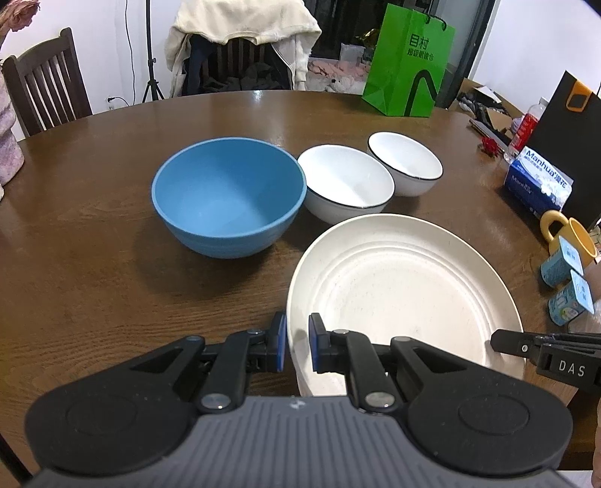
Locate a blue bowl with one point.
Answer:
(228, 194)

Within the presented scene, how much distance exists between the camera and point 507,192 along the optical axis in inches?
18.78

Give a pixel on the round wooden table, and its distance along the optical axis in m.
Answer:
(94, 232), 0.278 m

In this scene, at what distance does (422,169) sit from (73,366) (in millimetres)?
506

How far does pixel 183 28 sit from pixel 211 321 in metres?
1.17

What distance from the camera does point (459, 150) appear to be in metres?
0.54

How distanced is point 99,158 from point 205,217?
0.879ft

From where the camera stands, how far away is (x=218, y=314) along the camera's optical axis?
24.7cm

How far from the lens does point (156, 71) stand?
1215 millimetres

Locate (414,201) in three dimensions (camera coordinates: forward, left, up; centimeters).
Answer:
(39.1, -17.3, 7.4)

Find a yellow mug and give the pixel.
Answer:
[574,235]

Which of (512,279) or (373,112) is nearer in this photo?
(512,279)

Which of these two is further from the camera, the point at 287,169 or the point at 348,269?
the point at 287,169

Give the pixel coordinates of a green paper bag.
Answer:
(410, 64)

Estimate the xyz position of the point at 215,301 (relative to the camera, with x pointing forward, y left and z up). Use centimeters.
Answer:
(25.4, 7.8, -4.8)

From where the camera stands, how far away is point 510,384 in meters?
0.05

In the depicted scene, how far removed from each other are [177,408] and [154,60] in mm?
1724

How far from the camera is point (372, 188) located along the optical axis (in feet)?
1.10

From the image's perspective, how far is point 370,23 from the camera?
281.7cm

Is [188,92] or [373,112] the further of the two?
[188,92]

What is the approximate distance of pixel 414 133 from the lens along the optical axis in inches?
21.52
